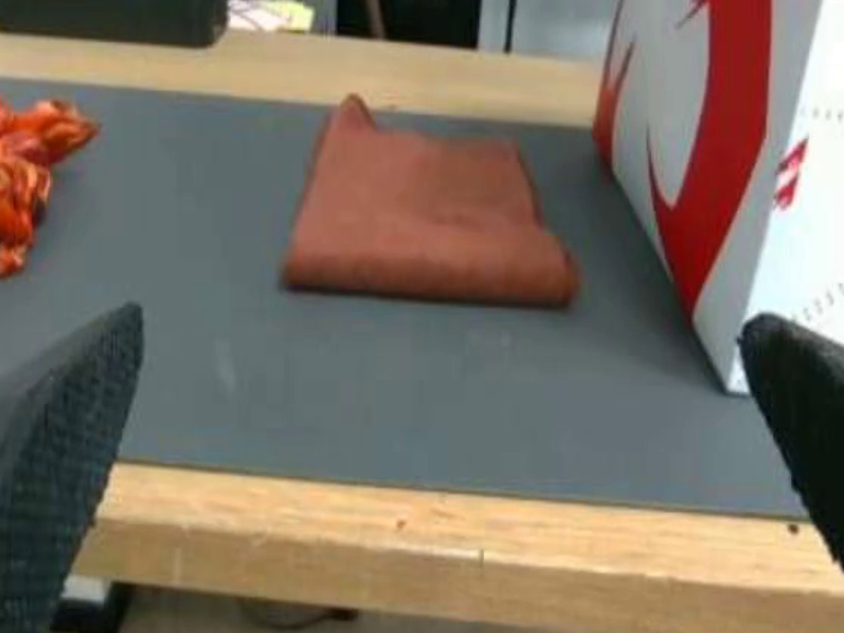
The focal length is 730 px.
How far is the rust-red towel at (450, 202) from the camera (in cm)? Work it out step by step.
True size ~ 13.9 cm
Edge pixels: (304, 190), (539, 210)
Size in pixels = sqrt((539 - 304)**2 + (210 - 190)**2) = 236 px
Depth = focal length * true size / size in pixels = 730 * 13.9 / 236 = 43.0 cm
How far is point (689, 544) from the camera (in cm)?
25.8
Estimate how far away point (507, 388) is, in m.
0.319
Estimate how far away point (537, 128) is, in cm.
62.1
